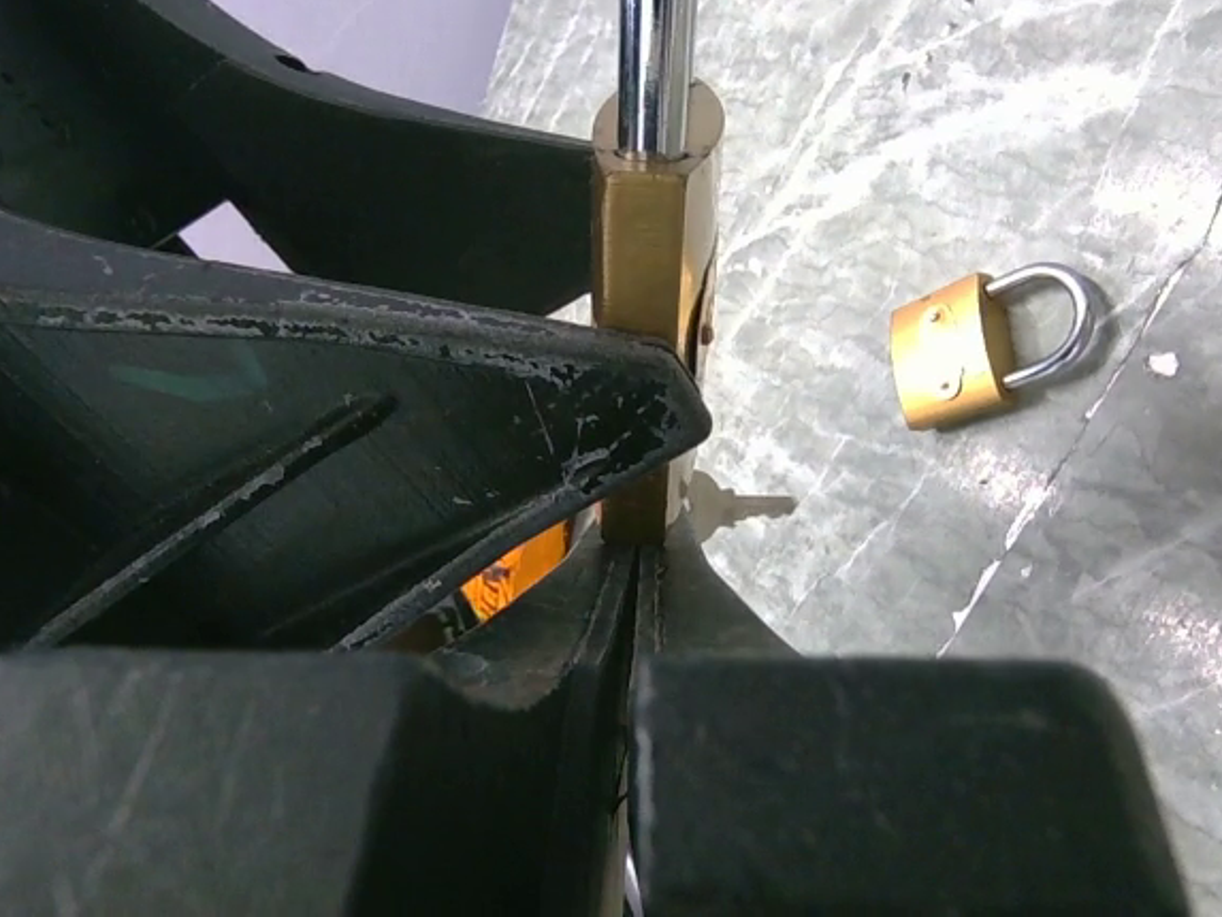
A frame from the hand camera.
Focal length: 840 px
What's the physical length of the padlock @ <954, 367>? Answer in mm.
56 millimetres.
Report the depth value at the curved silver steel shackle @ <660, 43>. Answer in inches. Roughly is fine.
3 inches.
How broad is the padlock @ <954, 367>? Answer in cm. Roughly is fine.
3 centimetres.
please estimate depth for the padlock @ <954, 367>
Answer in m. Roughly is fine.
0.23 metres.
